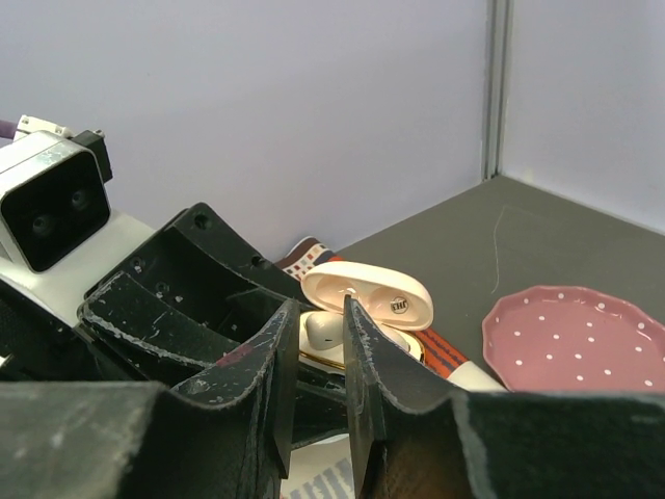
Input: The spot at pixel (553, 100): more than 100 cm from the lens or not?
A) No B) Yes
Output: A
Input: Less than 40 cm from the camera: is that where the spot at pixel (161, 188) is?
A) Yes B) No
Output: B
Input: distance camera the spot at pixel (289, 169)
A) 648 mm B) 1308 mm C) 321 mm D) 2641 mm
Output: A
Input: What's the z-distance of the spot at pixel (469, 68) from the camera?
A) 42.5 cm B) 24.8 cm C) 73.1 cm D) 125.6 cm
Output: C
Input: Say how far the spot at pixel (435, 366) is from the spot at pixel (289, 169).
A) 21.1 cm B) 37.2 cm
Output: B
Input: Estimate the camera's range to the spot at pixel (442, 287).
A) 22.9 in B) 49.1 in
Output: A
